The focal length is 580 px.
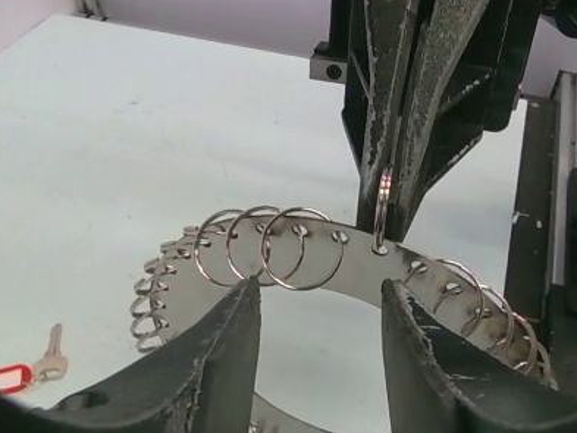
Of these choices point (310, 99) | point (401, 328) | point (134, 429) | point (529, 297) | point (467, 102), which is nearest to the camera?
point (134, 429)

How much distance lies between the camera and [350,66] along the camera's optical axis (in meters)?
0.205

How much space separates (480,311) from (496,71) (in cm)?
9.1

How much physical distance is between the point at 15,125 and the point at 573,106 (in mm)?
680

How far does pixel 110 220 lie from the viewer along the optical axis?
57.9 cm

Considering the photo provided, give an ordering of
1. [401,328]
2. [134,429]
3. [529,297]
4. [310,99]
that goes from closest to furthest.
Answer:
1. [134,429]
2. [401,328]
3. [529,297]
4. [310,99]

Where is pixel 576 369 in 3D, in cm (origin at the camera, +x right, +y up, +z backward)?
(23.1, -12.2, -44.2)

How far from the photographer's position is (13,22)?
2.703 feet

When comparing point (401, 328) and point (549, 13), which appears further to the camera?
point (549, 13)

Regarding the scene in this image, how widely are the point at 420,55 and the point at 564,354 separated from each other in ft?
1.256

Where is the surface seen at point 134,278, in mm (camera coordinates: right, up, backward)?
(-138, -56, -526)

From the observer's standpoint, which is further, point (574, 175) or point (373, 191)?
point (574, 175)

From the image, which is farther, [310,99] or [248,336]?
[310,99]

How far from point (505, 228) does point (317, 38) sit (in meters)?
0.437

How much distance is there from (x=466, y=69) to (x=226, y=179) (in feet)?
1.473

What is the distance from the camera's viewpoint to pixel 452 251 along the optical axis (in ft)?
1.770

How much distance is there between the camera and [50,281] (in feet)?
1.728

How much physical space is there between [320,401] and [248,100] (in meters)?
0.411

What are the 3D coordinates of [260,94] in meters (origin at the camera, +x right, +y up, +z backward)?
(-0.034, 0.153, -0.729)

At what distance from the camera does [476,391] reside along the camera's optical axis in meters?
0.078

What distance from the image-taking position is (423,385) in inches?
3.33

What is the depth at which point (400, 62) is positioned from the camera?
15.6 cm

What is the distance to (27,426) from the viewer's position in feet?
0.135
